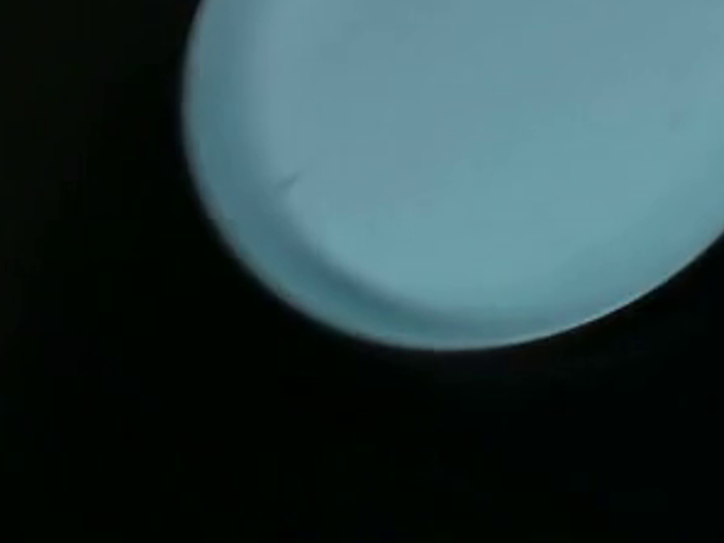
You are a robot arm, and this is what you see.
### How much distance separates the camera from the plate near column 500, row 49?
44.0 cm.

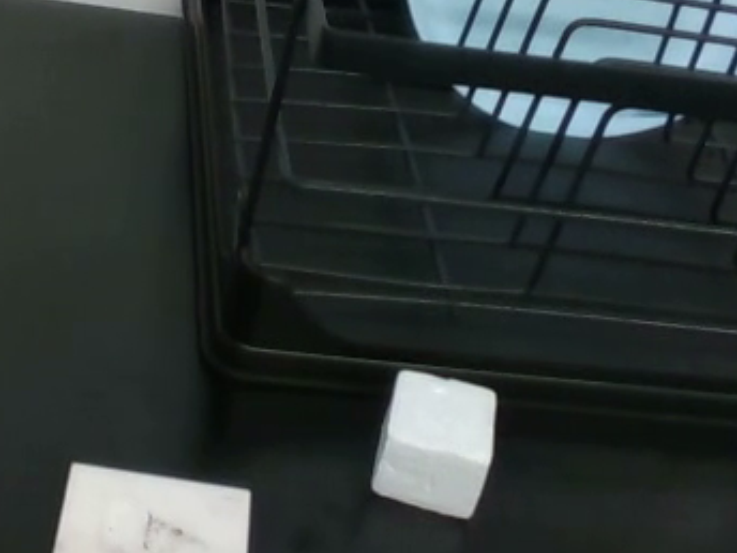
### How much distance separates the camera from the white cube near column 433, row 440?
44.6 cm.

